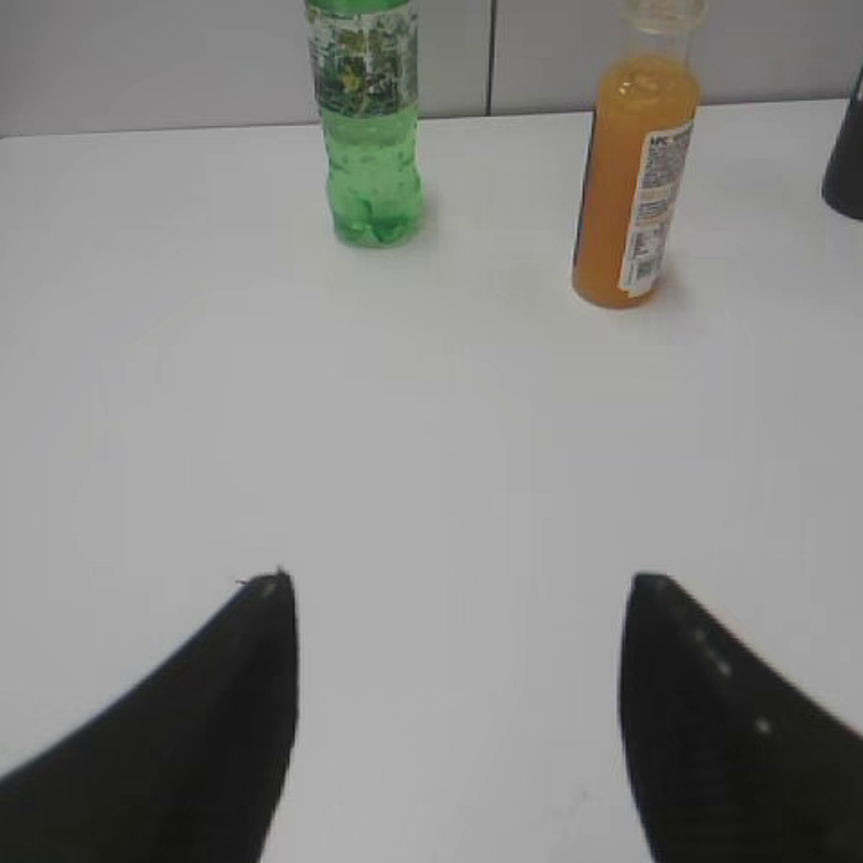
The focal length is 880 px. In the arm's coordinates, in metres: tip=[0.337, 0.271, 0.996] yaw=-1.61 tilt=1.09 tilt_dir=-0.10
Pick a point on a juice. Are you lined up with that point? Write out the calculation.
Juice: at (367, 117)
Where the gripper would land if lowered vertically: below the image
Offset right in the image ≈ -0.028 m
Offset up in the image ≈ 0.392 m
Image right, in the arm's axes = (cos(yaw), sin(yaw)) = (cos(-1.61), sin(-1.61)) = (-0.039, -0.999)
Image up, in the arm's axes = (-sin(yaw), cos(yaw)) = (0.999, -0.039)
Move = offset right × image right + offset up × image up = -0.028 × (-0.039, -0.999) + 0.392 × (0.999, -0.039) = (0.393, 0.013) m
Goal = tip + move = (0.337, 0.271) + (0.393, 0.013) = (0.730, 0.284) m
Distance to move = √(0.393² + 0.013²) = 0.393 m
Lined up (within 0.02 m)? 0.393 ≥ 0.02, so no
